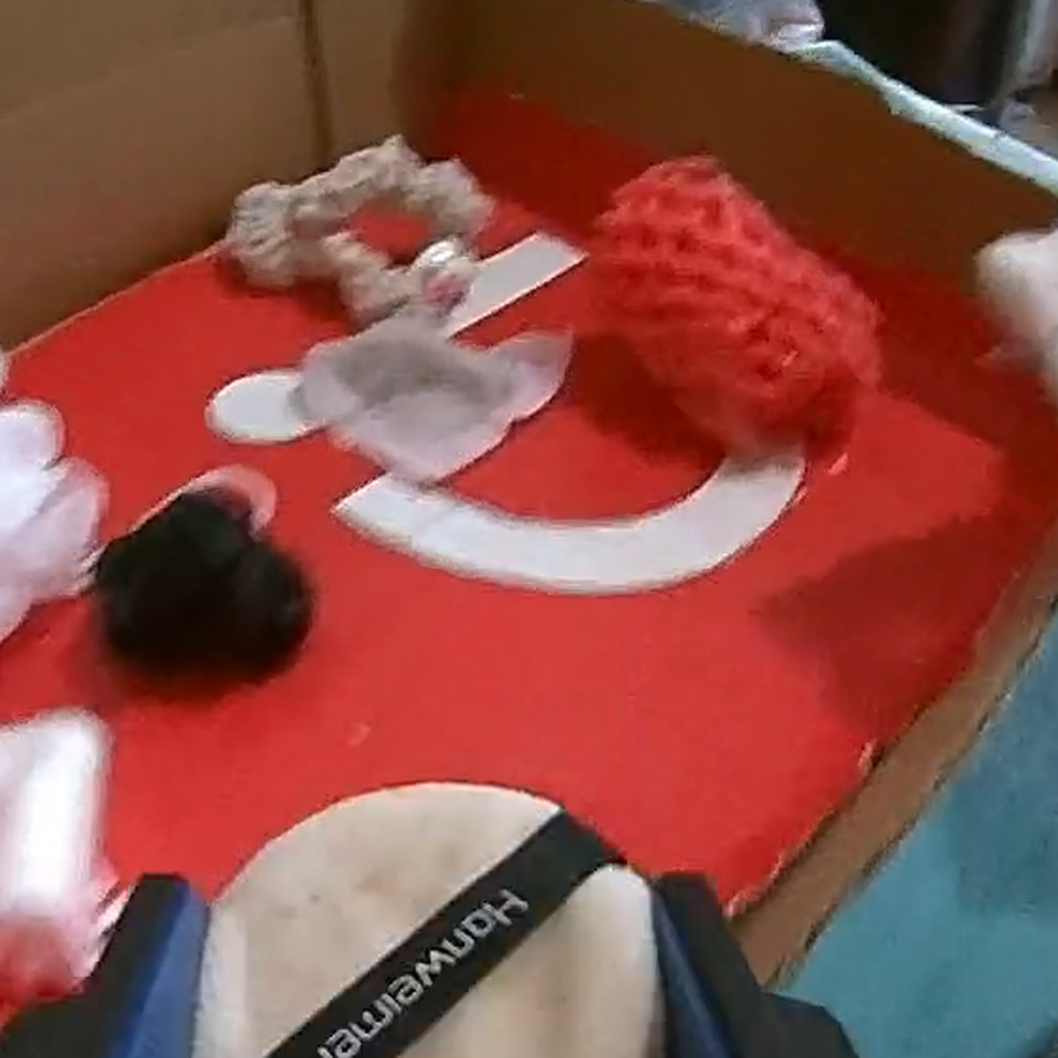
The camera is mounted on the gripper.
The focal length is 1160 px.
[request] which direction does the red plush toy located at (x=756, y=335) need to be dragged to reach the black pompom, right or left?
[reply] Left.
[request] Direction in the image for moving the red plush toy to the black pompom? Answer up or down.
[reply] Down.
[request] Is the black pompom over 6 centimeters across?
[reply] No.
